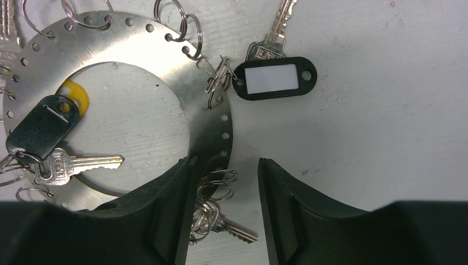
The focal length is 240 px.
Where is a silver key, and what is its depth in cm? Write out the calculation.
Position in the image: (64, 165)
Edge pixels: (34, 166), (118, 166)
Apparent size = 118 - 34 = 84 px
Physical size: about 5.2 cm
Distance = focal length * physical size / apparent size = 240 * 5.2 / 84 = 14.9 cm
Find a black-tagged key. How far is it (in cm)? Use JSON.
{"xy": [51, 120], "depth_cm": 14.0}
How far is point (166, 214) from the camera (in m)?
0.083
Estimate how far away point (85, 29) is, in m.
0.134
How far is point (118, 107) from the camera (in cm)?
14.7
